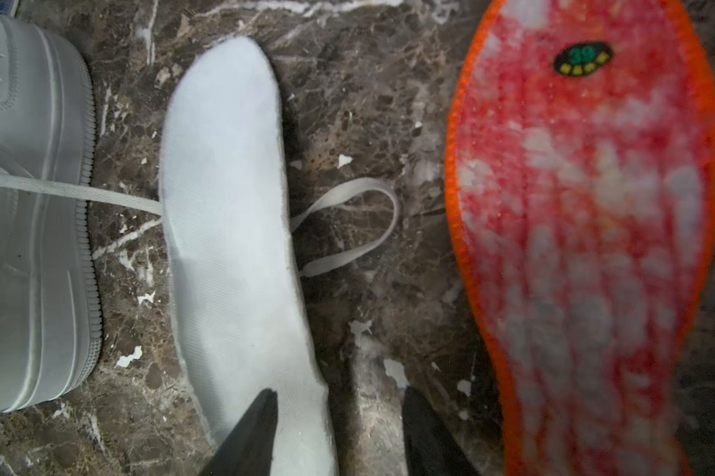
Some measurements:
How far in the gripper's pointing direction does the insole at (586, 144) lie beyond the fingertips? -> about 3.3 centimetres
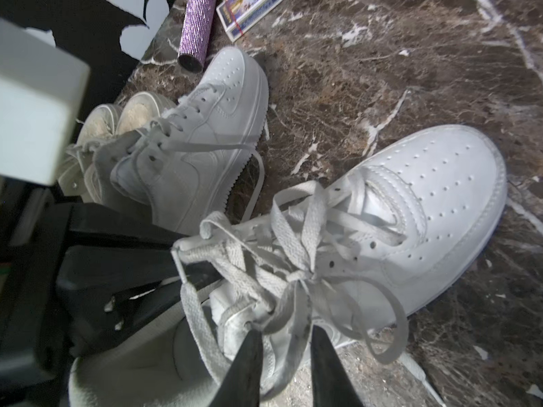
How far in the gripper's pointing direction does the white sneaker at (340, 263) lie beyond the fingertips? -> about 4.0 centimetres
